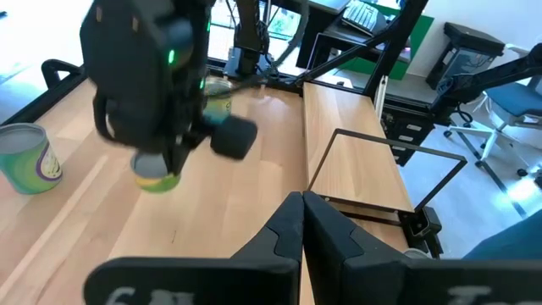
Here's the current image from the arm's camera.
(1) Let me know the depth of the surface at x=194, y=242. Use a full sentence.
Solution: In camera coordinates, the surface at x=194, y=242 has a depth of 0.406 metres.
(2) Let me know the depth of the surface at x=447, y=85. Use a full sentence.
Solution: In camera coordinates, the surface at x=447, y=85 has a depth of 0.790 metres.
(3) Let me know the depth of the surface at x=318, y=113. Use a full sentence.
Solution: In camera coordinates, the surface at x=318, y=113 has a depth of 0.660 metres.
